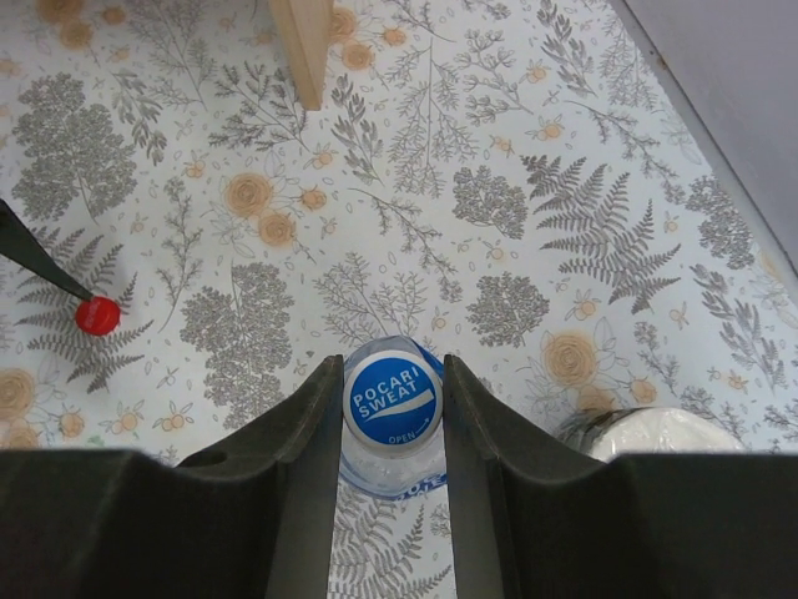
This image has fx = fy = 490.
**Hey, how wide's the red bottle cap at pixel (97, 315)? A rough figure will do. Reply in plain English.**
About 0.03 m, judging by the image.

**Distance, the small bottle at pixel (392, 439) to the red bottle cap at pixel (97, 315)? A rough figure will do. Reply in plain English.**
About 0.34 m apart.

**From the camera's point of view, which is nearer: the red bottle cap at pixel (97, 315) or the small bottle at pixel (392, 439)? Reply in plain English.**
Pretty sure it's the small bottle.

